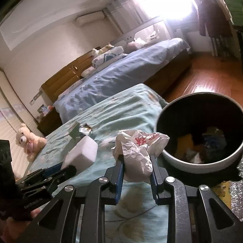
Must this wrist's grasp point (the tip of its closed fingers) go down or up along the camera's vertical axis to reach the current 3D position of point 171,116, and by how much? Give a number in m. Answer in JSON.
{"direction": "up", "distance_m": 0.056}

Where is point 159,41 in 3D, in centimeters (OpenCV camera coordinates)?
(58.1, -136.7, 153.7)

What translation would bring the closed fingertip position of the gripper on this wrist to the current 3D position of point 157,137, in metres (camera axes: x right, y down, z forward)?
(0.025, -0.025, 0.001)

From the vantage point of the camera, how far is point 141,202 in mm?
120

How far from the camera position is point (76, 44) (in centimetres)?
234.1

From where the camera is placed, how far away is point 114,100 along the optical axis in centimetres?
42.0

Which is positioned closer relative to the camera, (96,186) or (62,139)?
(96,186)

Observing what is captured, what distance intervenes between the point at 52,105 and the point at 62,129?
218.5 centimetres

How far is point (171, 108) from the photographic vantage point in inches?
10.53

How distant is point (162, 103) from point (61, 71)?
2647mm

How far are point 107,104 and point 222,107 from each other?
0.374 m

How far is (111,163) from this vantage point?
0.204 metres

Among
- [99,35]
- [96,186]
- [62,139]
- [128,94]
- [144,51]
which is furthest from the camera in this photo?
[99,35]

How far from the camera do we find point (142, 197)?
0.411ft

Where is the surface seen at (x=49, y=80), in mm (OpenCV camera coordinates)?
(-1649, -932, 2138)

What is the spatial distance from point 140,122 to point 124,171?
15.7 cm

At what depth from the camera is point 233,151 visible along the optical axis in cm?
14.3

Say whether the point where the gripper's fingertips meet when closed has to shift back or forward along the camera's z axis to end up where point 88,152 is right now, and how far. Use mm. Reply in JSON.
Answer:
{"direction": "forward", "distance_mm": 40}

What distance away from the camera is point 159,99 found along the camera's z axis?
1.448ft

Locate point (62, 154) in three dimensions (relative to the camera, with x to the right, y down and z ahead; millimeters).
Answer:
(-203, 107, 348)

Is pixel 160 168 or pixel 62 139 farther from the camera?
pixel 62 139

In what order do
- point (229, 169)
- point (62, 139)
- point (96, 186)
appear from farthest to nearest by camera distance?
point (62, 139) > point (229, 169) > point (96, 186)

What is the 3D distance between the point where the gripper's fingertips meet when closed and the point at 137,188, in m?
0.050

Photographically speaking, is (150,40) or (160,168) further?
(150,40)

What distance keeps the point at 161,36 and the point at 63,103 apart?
1.794 meters

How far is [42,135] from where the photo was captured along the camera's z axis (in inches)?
77.46

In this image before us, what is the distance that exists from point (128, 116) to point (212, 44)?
2329mm
